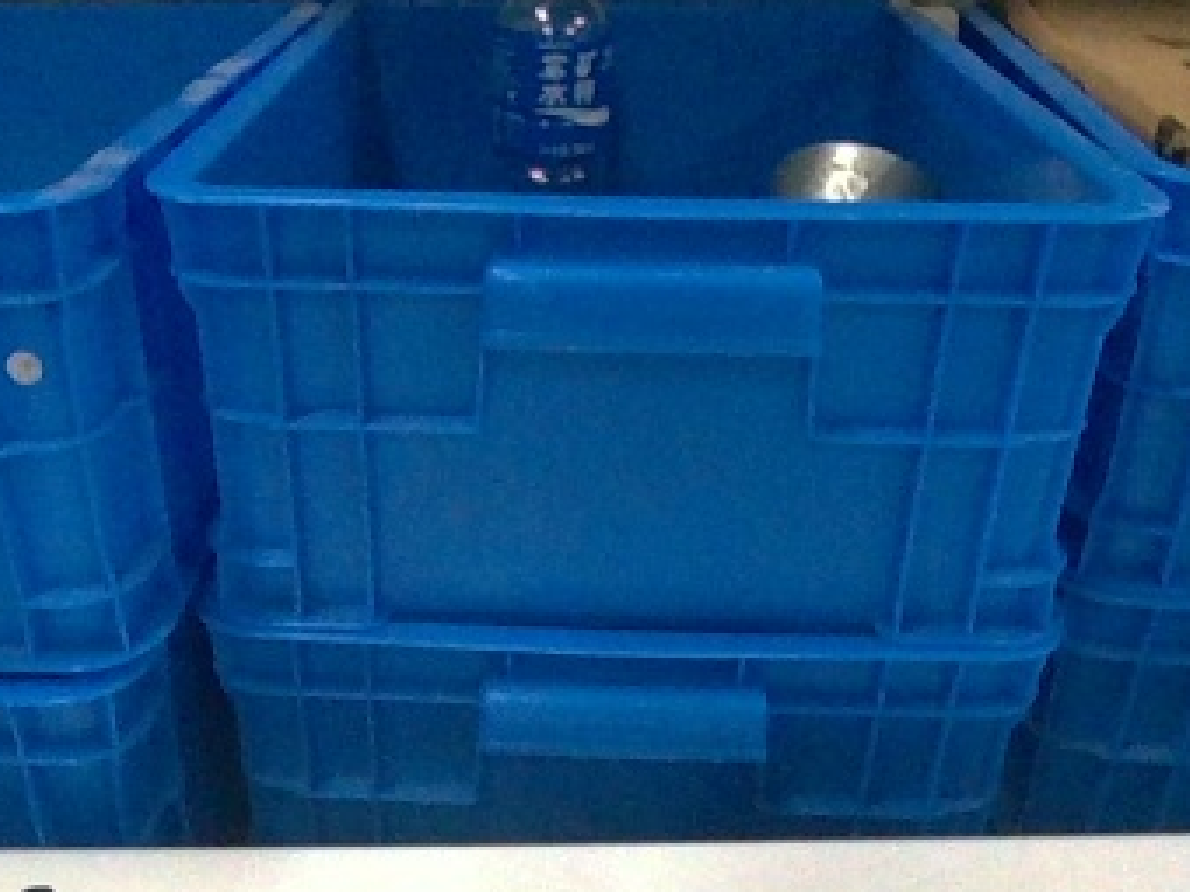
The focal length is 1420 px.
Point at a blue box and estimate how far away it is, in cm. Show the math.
Location: (691, 397)
Endpoints: (195, 302), (1115, 318)
Apparent size = √((1115 − 195)² + (318 − 302)²) = 920 px
Real size ≈ 28.8 cm
Depth = focal length × real size ÷ apparent size = 1420 × 28.8 ÷ 920 = 44.5 cm
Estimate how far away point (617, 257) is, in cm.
42.3
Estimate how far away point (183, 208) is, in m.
0.425
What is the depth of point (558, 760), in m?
0.529
